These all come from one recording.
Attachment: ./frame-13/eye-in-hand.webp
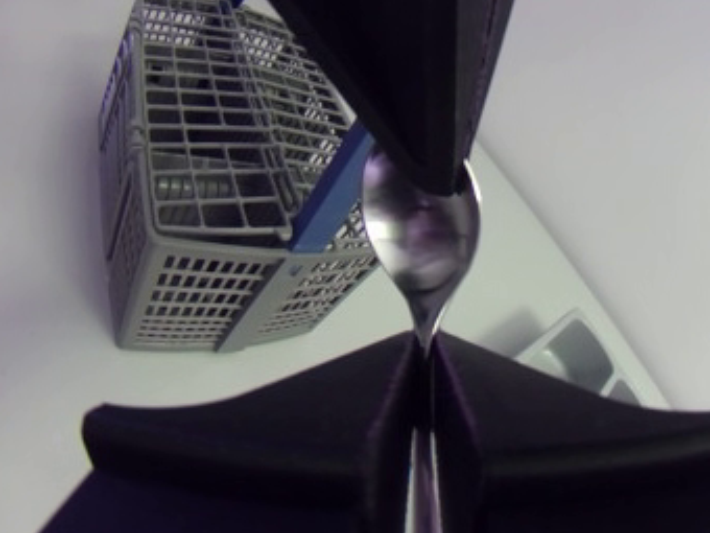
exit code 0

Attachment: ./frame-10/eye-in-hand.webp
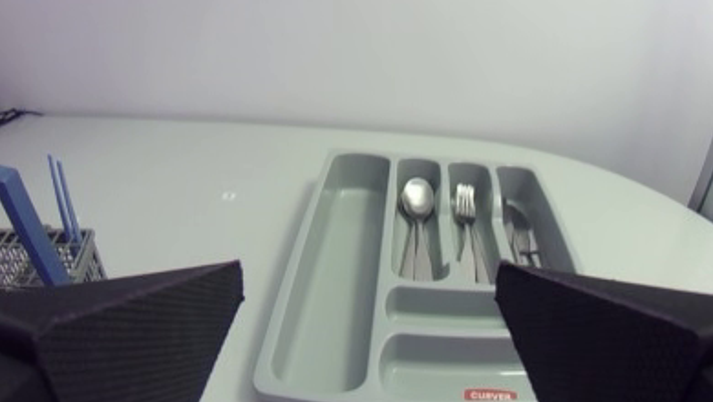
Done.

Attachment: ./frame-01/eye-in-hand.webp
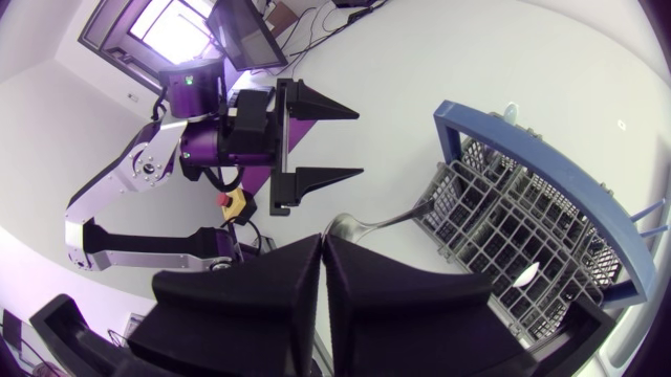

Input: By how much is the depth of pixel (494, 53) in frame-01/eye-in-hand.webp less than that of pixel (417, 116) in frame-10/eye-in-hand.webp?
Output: 0.415 meters
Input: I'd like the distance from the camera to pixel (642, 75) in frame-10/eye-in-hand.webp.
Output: approx. 0.657 meters
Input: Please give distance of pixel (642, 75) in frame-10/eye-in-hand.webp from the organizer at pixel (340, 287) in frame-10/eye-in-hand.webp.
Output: approx. 0.712 meters
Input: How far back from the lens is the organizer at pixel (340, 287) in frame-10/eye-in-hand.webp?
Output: approx. 0.417 meters
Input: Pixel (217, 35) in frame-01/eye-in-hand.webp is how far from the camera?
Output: approx. 0.965 meters
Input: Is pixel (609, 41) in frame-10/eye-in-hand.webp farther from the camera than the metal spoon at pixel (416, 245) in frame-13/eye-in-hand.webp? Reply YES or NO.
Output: YES
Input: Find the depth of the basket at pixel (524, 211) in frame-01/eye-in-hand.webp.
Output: approx. 0.148 meters
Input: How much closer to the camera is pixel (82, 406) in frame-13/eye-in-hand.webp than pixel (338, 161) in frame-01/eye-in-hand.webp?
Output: 0.259 meters
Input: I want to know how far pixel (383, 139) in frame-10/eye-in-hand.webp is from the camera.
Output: approx. 0.739 meters
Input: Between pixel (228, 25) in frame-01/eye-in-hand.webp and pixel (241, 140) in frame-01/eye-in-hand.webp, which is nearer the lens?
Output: pixel (241, 140) in frame-01/eye-in-hand.webp
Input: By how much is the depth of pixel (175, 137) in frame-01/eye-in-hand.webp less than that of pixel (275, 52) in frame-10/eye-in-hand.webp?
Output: 0.517 meters
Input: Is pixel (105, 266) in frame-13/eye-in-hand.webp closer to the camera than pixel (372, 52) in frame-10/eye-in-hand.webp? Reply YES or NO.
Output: YES
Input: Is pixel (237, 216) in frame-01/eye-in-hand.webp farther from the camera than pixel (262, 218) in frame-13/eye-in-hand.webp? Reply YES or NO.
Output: YES
